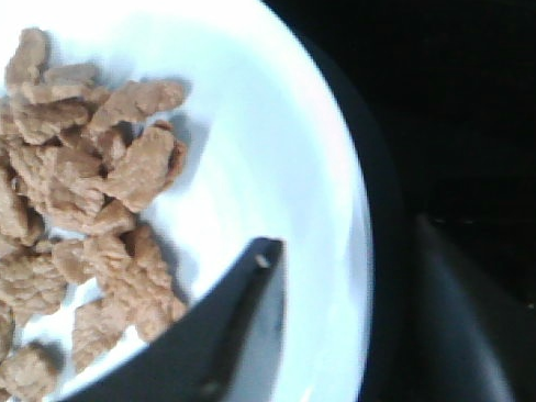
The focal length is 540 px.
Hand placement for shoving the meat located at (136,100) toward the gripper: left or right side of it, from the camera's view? left
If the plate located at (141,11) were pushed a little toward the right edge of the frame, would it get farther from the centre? no
